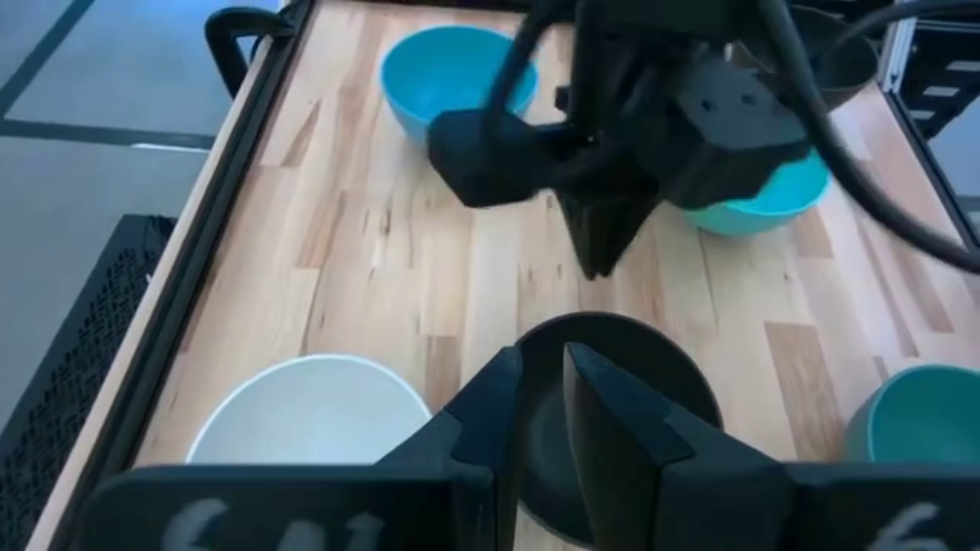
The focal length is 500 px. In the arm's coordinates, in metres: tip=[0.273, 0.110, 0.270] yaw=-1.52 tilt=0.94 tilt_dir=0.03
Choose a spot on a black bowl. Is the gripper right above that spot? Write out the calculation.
Black bowl: pixel (628, 342)
Where the gripper would land: (499, 534)
Error right in the picture: about 0.091 m
Error up in the picture: about 0.116 m
Picture right, in the arm's axes = (cos(yaw), sin(yaw)) = (cos(-1.52), sin(-1.52)) = (0.051, -0.999)
Picture up, in the arm's axes = (-sin(yaw), cos(yaw)) = (0.999, 0.051)
Move = error right * picture right + error up * picture up = 0.091 * (0.051, -0.999) + 0.116 * (0.999, 0.051) = (0.121, -0.085) m
Goal = tip + move = (0.273, 0.110) + (0.121, -0.085) = (0.394, 0.025) m
Length of the move = sqrt(0.121^2 + (-0.085)^2) = 0.148 m
Lined up (within 0.02 m)? 0.148 >= 0.02, so no
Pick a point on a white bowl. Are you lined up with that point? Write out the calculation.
White bowl: pixel (325, 410)
Where the gripper would land: (499, 534)
Error right in the picture: about -0.122 m
Error up in the picture: about 0.071 m
Picture right, in the arm's axes = (cos(yaw), sin(yaw)) = (cos(-1.52), sin(-1.52)) = (0.051, -0.999)
Picture up, in the arm's axes = (-sin(yaw), cos(yaw)) = (0.999, 0.051)
Move = error right * picture right + error up * picture up = -0.122 * (0.051, -0.999) + 0.071 * (0.999, 0.051) = (0.065, 0.125) m
Goal = tip + move = (0.273, 0.110) + (0.065, 0.125) = (0.338, 0.235) m
Length of the move = sqrt(0.065^2 + 0.125^2) = 0.141 m
Lined up (within 0.02 m)? 0.141 >= 0.02, so no
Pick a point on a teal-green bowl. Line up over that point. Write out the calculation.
Teal-green bowl: pixel (913, 426)
Where the gripper would land: (499, 534)
Error right in the picture: about 0.313 m
Error up in the picture: about 0.070 m
Picture right, in the arm's axes = (cos(yaw), sin(yaw)) = (cos(-1.52), sin(-1.52)) = (0.051, -0.999)
Picture up, in the arm's axes = (-sin(yaw), cos(yaw)) = (0.999, 0.051)
Move = error right * picture right + error up * picture up = 0.313 * (0.051, -0.999) + 0.070 * (0.999, 0.051) = (0.086, -0.309) m
Goal = tip + move = (0.273, 0.110) + (0.086, -0.309) = (0.359, -0.199) m
Length of the move = sqrt(0.086^2 + (-0.309)^2) = 0.321 m
Already lined up (within 0.02 m)? 0.321 >= 0.02, so no
